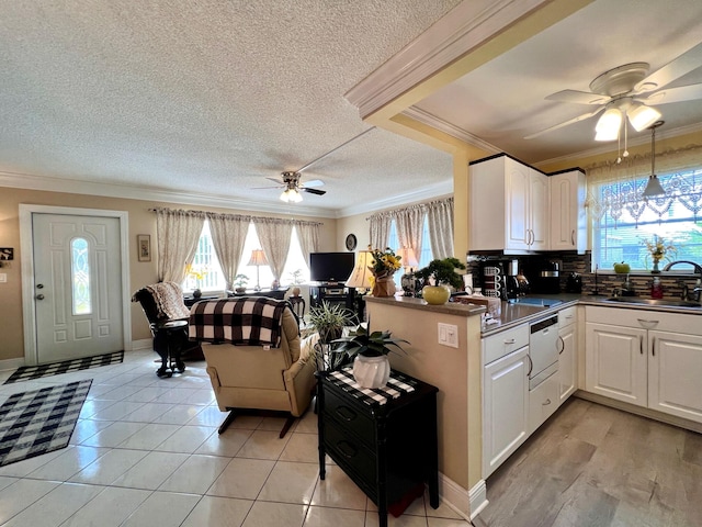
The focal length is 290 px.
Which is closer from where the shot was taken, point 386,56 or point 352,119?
point 386,56

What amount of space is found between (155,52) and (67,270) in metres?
3.99

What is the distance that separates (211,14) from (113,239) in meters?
4.25

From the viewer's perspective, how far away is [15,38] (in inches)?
56.7

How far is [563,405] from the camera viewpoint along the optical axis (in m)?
2.53

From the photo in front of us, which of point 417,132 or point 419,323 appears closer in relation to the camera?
point 419,323

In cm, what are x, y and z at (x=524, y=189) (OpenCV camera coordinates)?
(161, -69, 266)

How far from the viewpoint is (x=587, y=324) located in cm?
253

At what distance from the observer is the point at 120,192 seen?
4266 millimetres

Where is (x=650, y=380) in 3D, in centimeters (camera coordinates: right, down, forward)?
(232, 90, 222)

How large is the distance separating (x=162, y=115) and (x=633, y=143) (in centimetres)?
422

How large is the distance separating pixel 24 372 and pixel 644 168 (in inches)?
283

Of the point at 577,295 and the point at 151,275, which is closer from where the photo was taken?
the point at 577,295

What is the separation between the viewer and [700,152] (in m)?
2.42

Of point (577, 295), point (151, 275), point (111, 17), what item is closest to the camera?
point (111, 17)

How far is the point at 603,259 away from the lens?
3025 millimetres

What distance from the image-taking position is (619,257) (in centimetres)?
293

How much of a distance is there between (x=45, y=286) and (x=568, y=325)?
20.2 ft

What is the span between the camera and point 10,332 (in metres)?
3.70

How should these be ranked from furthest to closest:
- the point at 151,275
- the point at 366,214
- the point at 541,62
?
the point at 366,214 → the point at 151,275 → the point at 541,62

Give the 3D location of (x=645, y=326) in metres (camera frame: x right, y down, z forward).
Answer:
(2.29, 0.49, 2.23)

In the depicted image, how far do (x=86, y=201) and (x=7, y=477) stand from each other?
3558 mm

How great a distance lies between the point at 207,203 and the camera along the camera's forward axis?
5.01 metres
